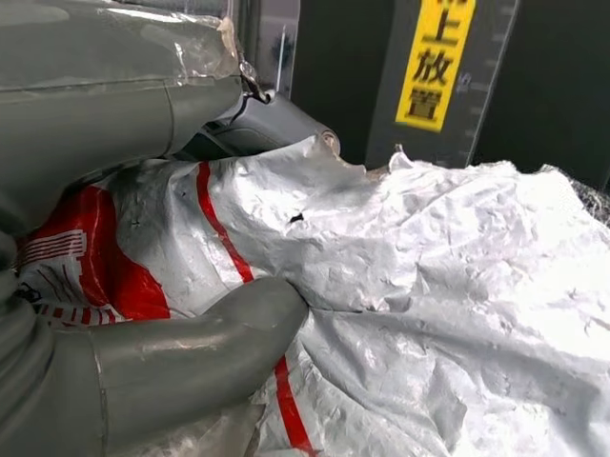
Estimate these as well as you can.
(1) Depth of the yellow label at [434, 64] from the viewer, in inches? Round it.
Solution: approximately 7 inches
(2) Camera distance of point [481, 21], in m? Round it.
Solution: approximately 0.17 metres
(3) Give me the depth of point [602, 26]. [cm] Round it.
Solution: approximately 15 centimetres
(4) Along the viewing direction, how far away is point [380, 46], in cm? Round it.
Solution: approximately 19 centimetres
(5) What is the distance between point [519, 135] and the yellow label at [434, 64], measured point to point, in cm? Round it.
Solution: approximately 5 centimetres
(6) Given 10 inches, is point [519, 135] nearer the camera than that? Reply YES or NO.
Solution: YES
